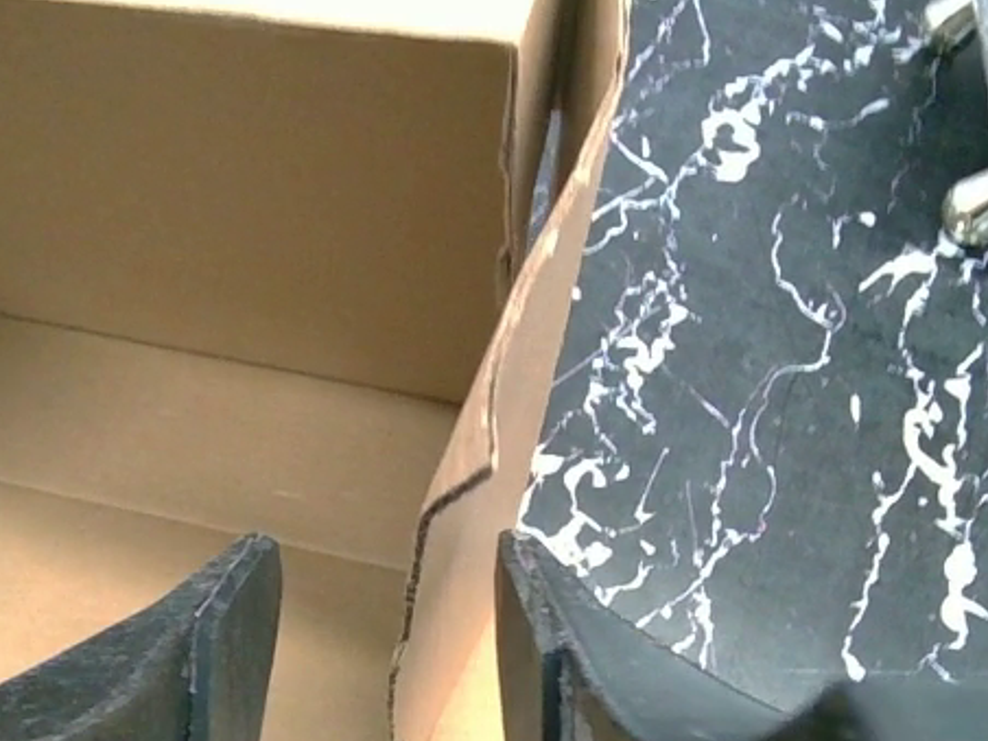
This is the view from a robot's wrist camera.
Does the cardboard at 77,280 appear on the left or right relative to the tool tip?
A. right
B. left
B.
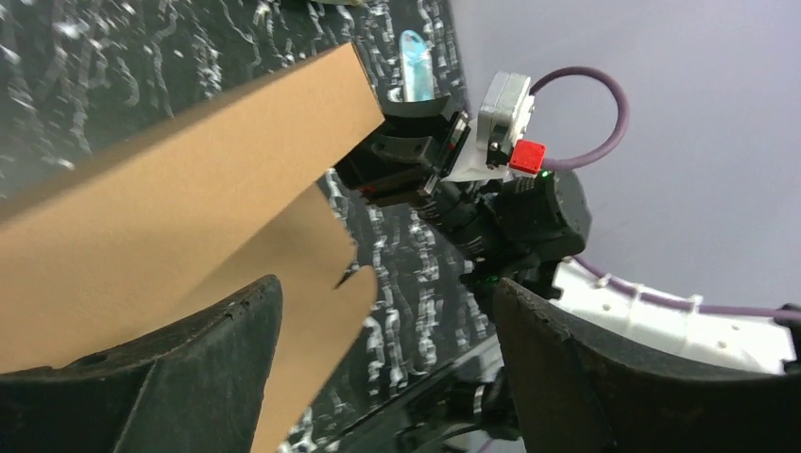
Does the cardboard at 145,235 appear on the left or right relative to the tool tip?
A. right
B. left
B.
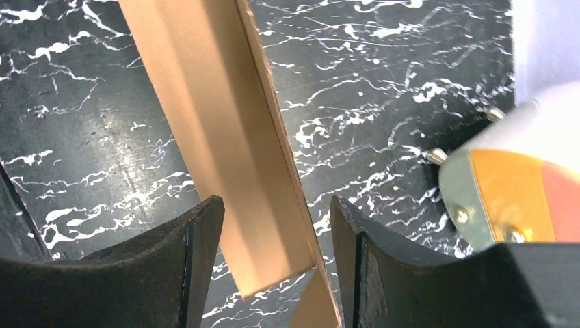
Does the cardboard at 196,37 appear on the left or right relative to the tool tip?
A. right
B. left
B.
